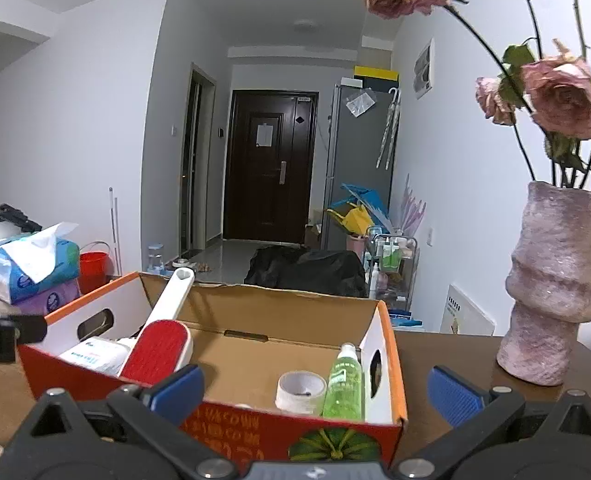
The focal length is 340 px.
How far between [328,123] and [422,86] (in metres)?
2.60

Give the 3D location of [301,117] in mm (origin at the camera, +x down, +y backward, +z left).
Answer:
(-1662, -4431, -59)

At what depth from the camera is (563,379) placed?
31.1 centimetres

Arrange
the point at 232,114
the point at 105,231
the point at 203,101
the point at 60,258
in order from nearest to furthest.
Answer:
the point at 60,258
the point at 105,231
the point at 203,101
the point at 232,114

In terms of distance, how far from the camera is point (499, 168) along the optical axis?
3.205 feet

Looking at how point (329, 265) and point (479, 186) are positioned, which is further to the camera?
point (329, 265)

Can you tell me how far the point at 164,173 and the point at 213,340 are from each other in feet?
9.29

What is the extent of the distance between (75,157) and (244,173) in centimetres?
245.8

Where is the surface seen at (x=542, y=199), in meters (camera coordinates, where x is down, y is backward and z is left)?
(-0.056, -0.314, -0.275)

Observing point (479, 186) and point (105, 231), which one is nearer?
point (479, 186)

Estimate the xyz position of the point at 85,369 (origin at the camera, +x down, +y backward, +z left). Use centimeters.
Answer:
(8.8, -20.3, 15.5)

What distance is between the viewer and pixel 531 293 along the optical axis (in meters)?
0.32

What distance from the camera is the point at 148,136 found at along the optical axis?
251.7 centimetres

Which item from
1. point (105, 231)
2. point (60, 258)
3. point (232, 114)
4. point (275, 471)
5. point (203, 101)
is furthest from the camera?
point (232, 114)

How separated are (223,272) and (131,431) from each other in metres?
3.20

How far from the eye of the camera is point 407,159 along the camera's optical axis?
7.655 ft

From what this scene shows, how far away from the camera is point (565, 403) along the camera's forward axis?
2.43 inches

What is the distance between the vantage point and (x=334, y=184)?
284.8cm

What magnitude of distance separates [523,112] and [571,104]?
0.84 m

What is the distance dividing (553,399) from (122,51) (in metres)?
3.21

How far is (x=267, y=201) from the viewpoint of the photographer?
4.65 m

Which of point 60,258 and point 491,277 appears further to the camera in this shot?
point 491,277

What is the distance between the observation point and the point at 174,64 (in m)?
2.71
